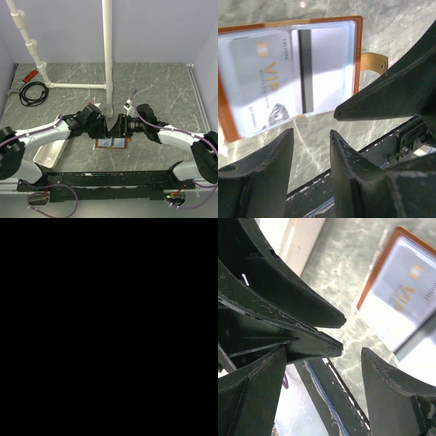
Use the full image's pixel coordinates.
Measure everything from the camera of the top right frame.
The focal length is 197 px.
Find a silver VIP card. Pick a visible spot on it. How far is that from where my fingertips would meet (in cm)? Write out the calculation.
Where the fingertips would meet: at (311, 133), depth ≈ 14.9 cm
Silver VIP card: at (259, 77), depth ≈ 17.4 cm
Ahead = object depth - fingertip depth = 17.4 - 14.9 = 2.5 cm
Right of the fingertips ≈ -4.7 cm
Down from the fingertips ≈ -4.6 cm
Distance = sqrt(ahead^2 + right^2 + down^2) = sqrt(2.5^2 + (-4.7)^2 + (-4.6)^2) = 7.0 cm
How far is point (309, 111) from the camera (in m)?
0.219
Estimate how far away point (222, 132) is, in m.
0.189
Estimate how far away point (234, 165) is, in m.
0.080
